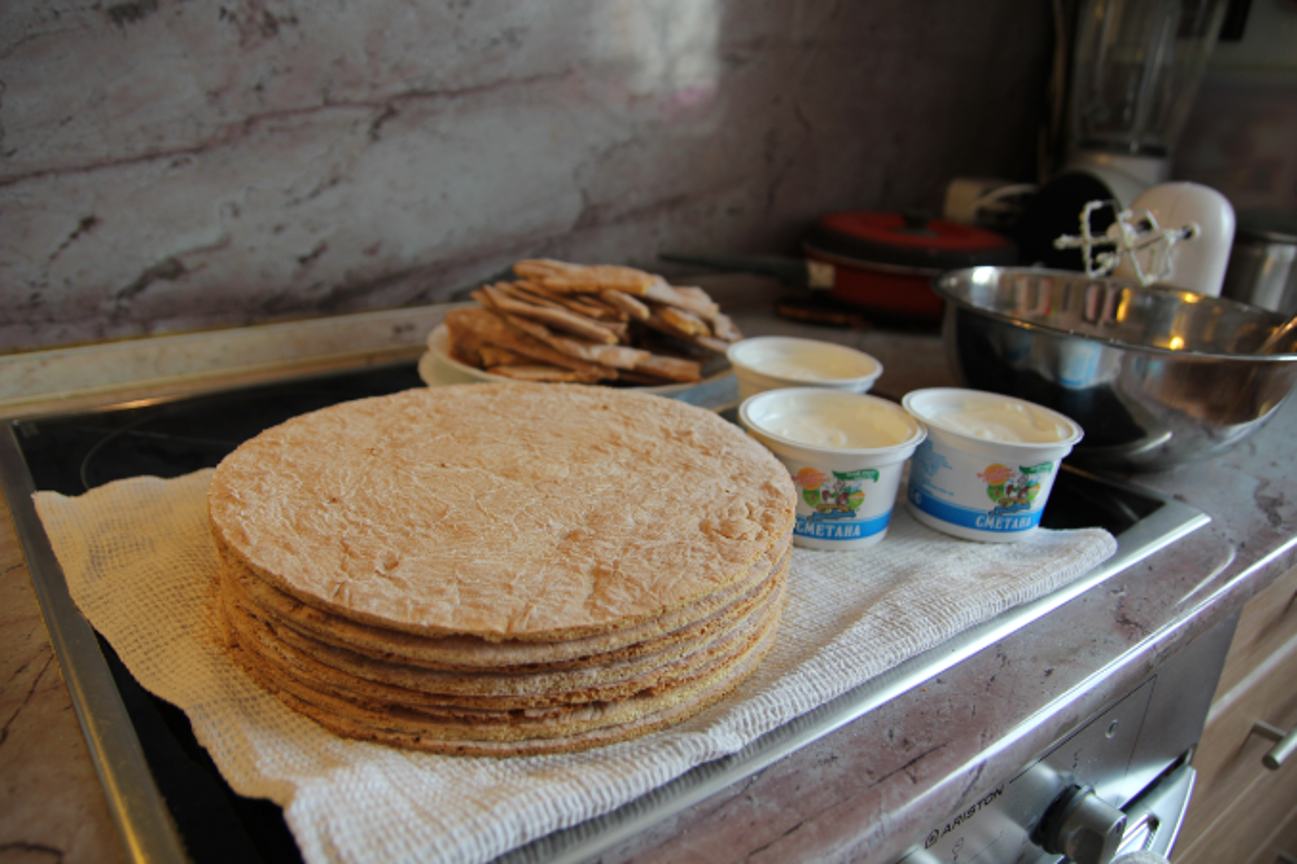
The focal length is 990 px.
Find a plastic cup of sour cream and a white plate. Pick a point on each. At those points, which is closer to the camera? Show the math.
Plastic cup of sour cream: at (836, 458), depth ~ 46.4 cm
White plate: at (470, 374), depth ~ 59.6 cm
Compare the depths: 46.4 < 59.6
Closer: plastic cup of sour cream
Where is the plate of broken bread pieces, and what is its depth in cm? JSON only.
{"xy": [581, 332], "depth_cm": 58.5}
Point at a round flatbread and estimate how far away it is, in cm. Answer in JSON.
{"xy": [502, 510], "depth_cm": 40.8}
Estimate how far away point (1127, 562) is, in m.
0.49
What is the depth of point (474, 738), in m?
0.35
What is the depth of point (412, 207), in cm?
71.1
